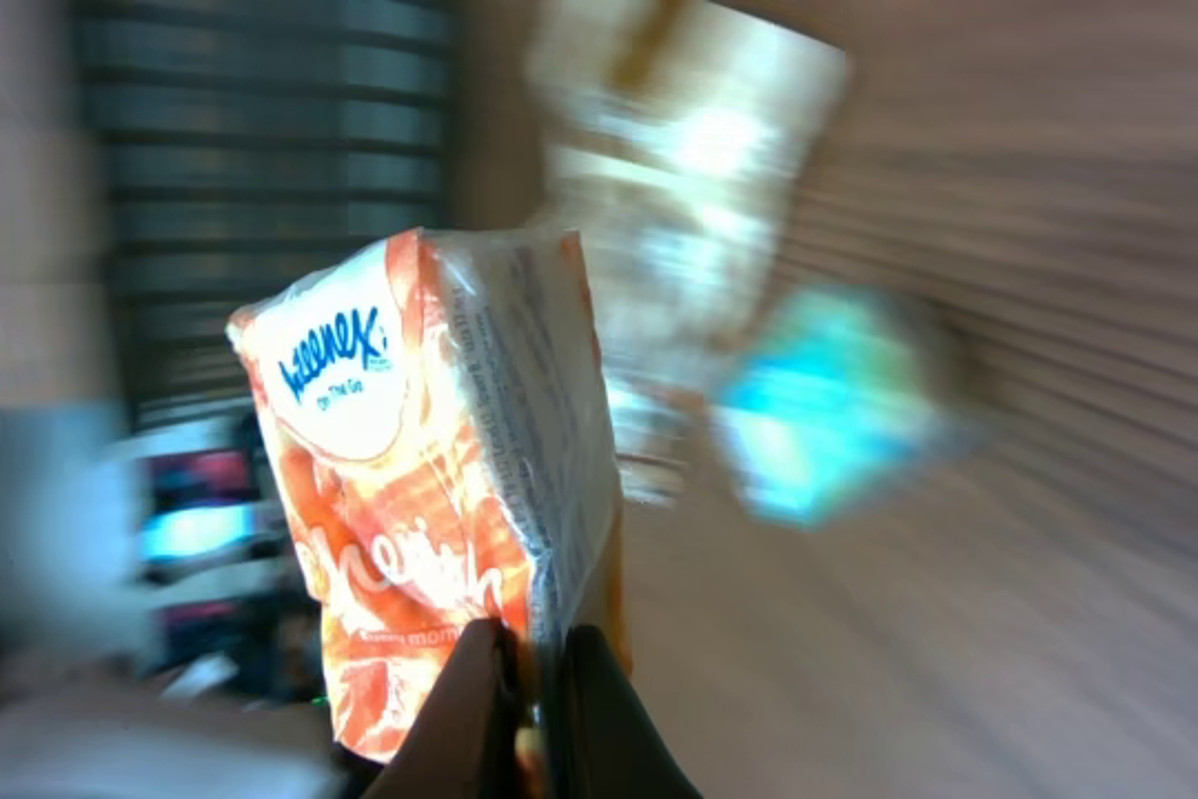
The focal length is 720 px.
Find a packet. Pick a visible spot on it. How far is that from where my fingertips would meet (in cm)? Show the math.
Where the fingertips would meet: at (553, 661), depth ≈ 9.5 cm
Packet: at (420, 356), depth ≈ 8.8 cm
Forward = object depth − fingertip depth = 8.8 − 9.5 = -0.7 cm
Right of the fingertips ≈ -1.6 cm
Down from the fingertips ≈ -4.0 cm
Total distance = √(forward² + right² + down²) = √((-0.7)² + (-1.6)² + (-4.0)²) = 4.4 cm
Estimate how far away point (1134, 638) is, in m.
0.168
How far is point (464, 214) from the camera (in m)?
0.552
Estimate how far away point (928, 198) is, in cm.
20.6
